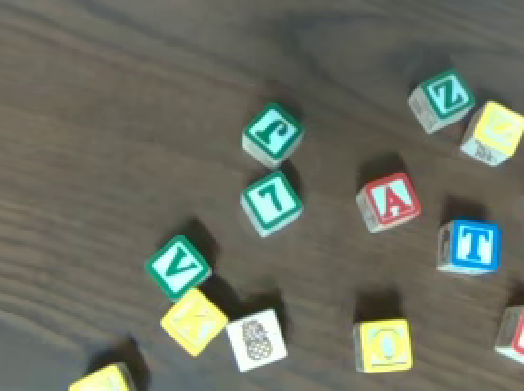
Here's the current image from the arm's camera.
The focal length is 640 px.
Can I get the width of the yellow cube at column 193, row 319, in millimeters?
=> 30
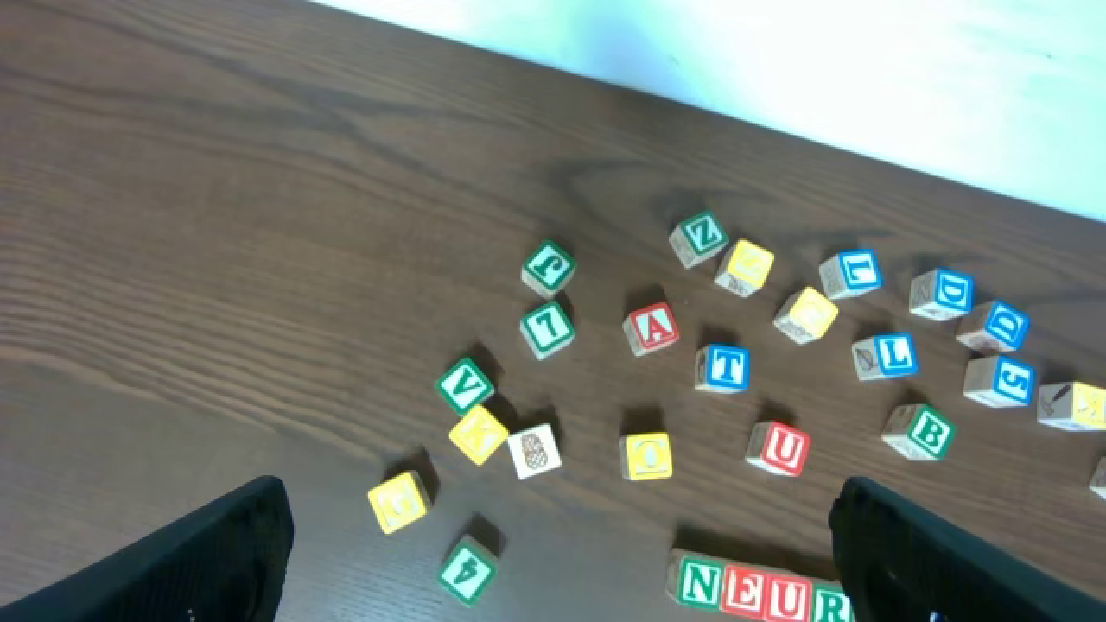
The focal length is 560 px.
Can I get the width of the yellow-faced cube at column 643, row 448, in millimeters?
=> 34
